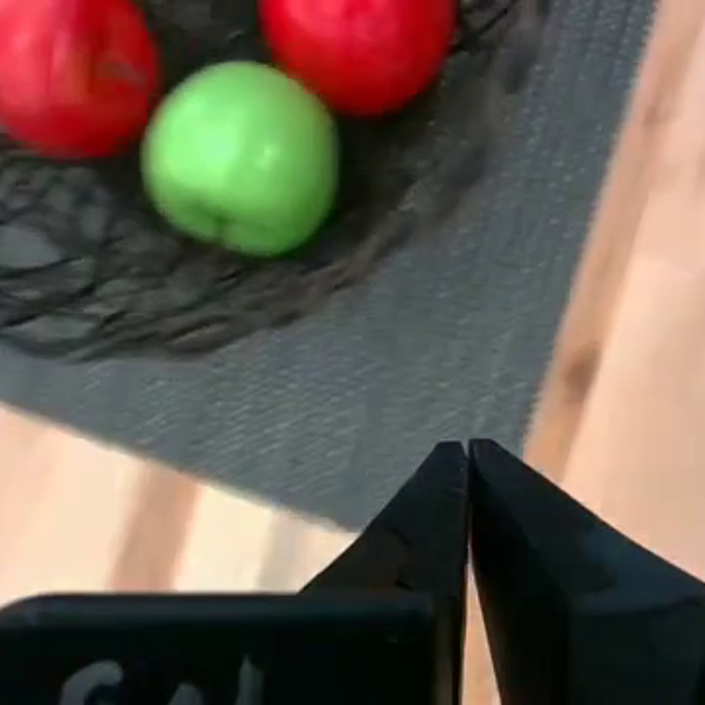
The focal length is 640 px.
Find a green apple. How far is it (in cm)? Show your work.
Position in the image: (237, 153)
Opposite edges: (151, 125), (335, 186)
Apparent span = √((335 - 151)² + (186 - 125)²) = 194 px
True span ≈ 7.7 cm
Depth = focal length × true span / apparent span = 640 × 7.7 / 194 = 25.4 cm
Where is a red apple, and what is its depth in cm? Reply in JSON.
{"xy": [361, 47], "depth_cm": 23.8}
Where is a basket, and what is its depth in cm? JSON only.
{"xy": [42, 253], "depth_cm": 33.3}
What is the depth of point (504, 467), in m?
0.093
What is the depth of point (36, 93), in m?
0.268
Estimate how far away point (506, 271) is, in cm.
30.6
